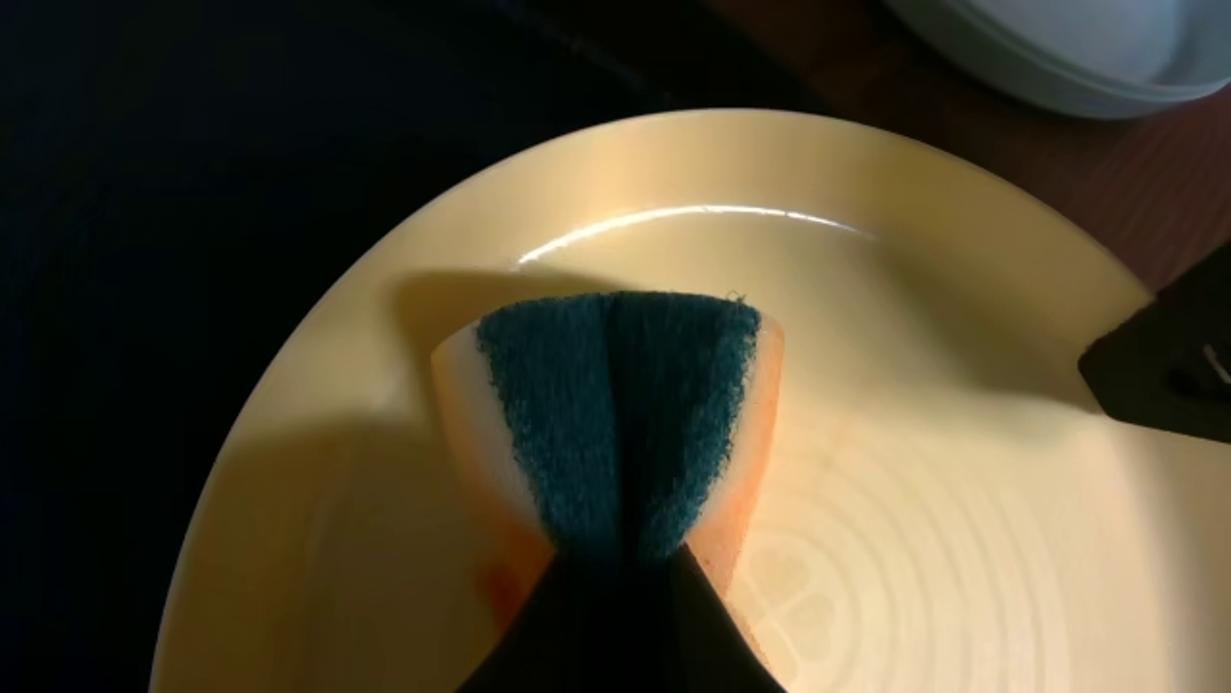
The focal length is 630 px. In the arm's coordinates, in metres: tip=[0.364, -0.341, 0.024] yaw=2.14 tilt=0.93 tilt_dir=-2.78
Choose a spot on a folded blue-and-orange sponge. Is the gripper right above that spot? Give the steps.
Folded blue-and-orange sponge: pixel (616, 434)
Where the gripper would land: (613, 569)
Error right in the image ≈ -0.004 m
Error up in the image ≈ 0.016 m
Image right, in the arm's axes = (cos(yaw), sin(yaw)) = (cos(2.14), sin(2.14)) = (-0.539, 0.842)
Image up, in the arm's axes = (-sin(yaw), cos(yaw)) = (-0.842, -0.539)
Move = error right × image right + error up × image up = -0.004 × (-0.539, 0.842) + 0.016 × (-0.842, -0.539) = (-0.011, -0.012) m
New position = tip + move = (0.364, -0.341) + (-0.011, -0.012) = (0.353, -0.353) m
Distance to move = √((-0.011)² + (-0.012)²) = 0.016 m
Lined up (within 0.02 m)? 0.016 < 0.02, so yes
